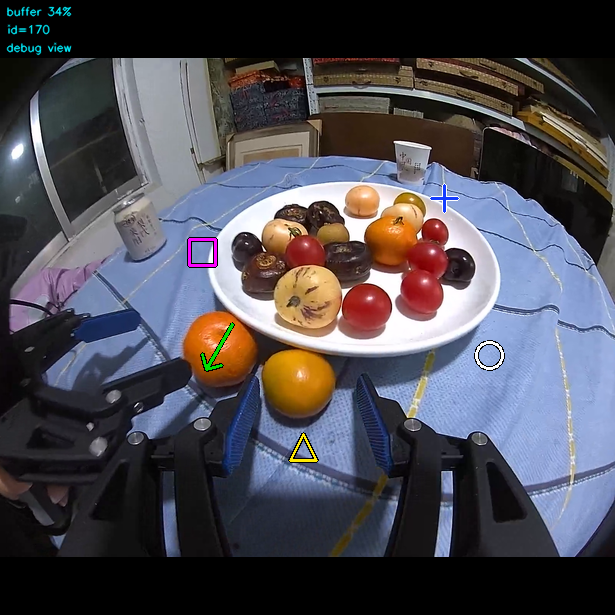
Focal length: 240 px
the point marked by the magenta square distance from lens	0.251 m
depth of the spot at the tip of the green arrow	0.123 m
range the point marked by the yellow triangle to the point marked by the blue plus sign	0.428 m
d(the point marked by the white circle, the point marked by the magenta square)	0.302 m
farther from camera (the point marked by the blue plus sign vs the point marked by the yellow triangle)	the point marked by the blue plus sign
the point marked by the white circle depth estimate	0.136 m
